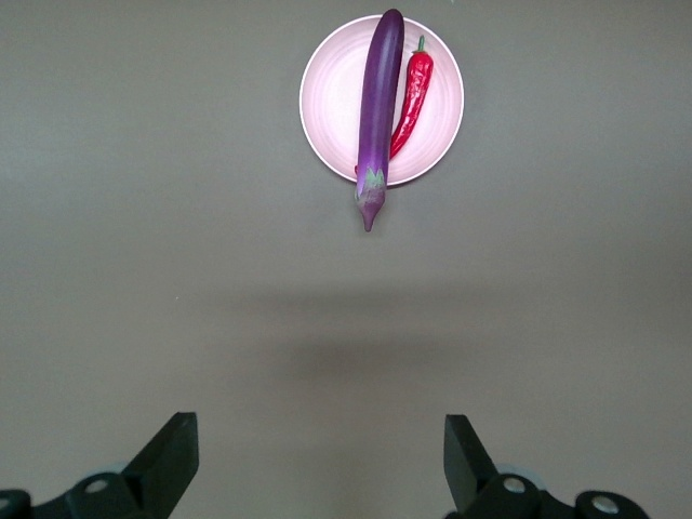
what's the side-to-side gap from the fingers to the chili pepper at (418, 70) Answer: right 0.091 meters
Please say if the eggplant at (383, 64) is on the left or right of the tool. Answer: right
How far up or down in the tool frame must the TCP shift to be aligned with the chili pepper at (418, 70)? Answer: up 0.258 meters
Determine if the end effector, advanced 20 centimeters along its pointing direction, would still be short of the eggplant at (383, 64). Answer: yes
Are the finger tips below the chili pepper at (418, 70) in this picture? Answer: yes
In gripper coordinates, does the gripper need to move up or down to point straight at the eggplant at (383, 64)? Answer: up
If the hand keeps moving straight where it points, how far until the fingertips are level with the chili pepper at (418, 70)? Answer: about 0.346 meters
